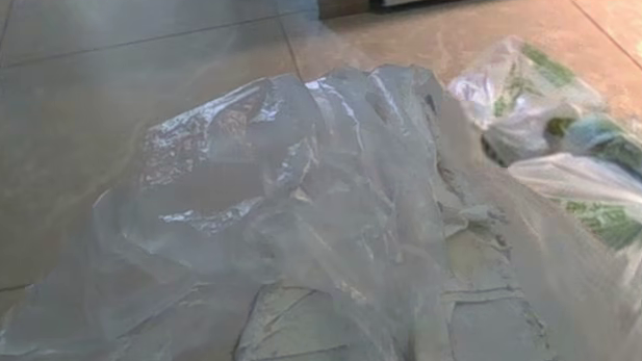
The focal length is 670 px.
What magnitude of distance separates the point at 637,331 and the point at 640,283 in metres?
0.05

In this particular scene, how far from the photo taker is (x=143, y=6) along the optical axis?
153.3 centimetres

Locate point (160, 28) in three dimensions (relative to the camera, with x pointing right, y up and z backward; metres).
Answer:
(-0.353, 0.332, -1.458)

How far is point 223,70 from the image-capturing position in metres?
1.33

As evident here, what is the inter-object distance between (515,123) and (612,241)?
277mm

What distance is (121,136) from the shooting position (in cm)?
119.0

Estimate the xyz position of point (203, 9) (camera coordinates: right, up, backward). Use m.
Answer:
(-0.269, 0.386, -1.508)

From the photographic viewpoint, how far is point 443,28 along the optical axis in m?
1.38

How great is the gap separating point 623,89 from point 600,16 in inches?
10.06

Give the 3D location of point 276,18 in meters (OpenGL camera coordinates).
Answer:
(-0.100, 0.353, -1.456)

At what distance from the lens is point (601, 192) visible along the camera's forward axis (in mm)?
825

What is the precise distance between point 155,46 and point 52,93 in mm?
233

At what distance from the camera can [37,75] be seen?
4.455 ft

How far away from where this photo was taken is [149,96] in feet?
4.19

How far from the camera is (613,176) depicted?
846mm

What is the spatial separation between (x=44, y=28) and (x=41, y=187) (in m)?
0.54

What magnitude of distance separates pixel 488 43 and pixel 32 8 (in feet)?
3.44

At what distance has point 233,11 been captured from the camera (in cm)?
149.0
